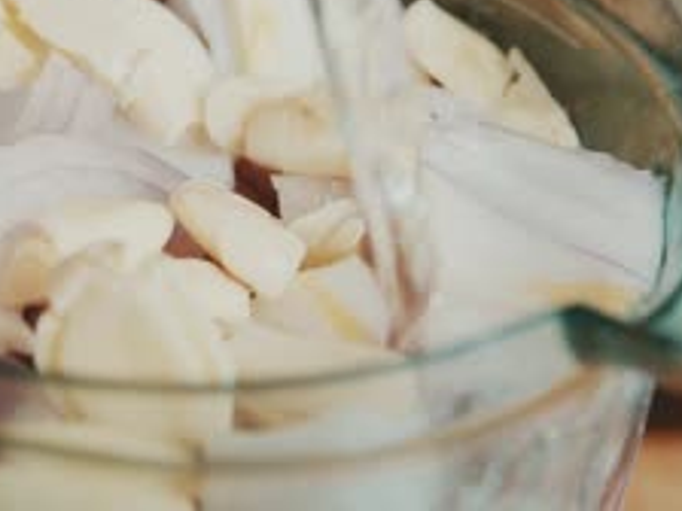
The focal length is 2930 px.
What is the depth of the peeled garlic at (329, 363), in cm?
41.4
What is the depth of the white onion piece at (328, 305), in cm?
45.2
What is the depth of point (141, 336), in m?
0.429
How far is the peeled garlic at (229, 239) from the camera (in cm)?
45.5
